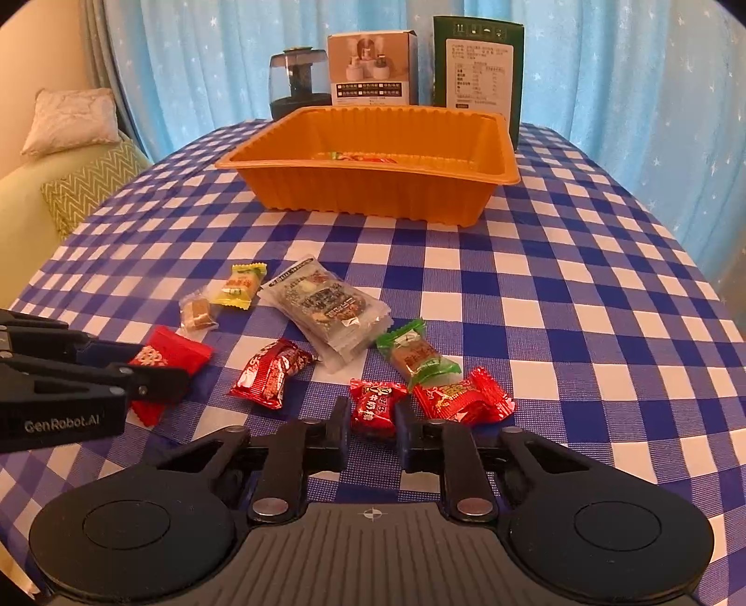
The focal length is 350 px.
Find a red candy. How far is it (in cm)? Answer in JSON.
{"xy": [374, 398], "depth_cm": 14.4}
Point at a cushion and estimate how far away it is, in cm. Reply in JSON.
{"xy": [92, 177], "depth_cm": 87.0}
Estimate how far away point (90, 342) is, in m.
0.150
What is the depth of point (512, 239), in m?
0.284
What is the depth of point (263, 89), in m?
0.847
